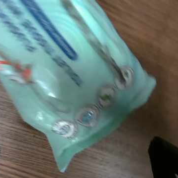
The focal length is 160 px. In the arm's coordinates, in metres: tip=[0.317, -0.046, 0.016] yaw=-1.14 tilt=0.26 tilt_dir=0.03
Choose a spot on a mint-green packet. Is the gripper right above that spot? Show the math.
Mint-green packet: pixel (65, 74)
Where the gripper would land: (73, 146)
Gap right in the image: about -0.005 m
Gap up in the image: about 0.043 m
Image right, in the arm's axes = (cos(yaw), sin(yaw)) = (cos(-1.14), sin(-1.14)) = (0.418, -0.909)
Image up, in the arm's axes = (-sin(yaw), cos(yaw)) = (0.909, 0.418)
Move = gap right * image right + gap up * image up = -0.005 * (0.418, -0.909) + 0.043 * (0.909, 0.418) = (0.037, 0.023) m
Goal = tip + move = (0.317, -0.046) + (0.037, 0.023) = (0.354, -0.023) m
Length of the move = sqrt(0.037^2 + 0.023^2) = 0.044 m
Lined up (within 0.02 m)? 0.044 >= 0.02, so no
